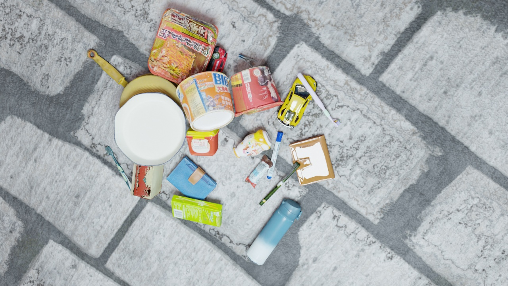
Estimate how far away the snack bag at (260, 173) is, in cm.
108.5
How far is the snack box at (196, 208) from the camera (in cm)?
112.1
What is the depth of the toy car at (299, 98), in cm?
102.2
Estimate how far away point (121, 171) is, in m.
1.147
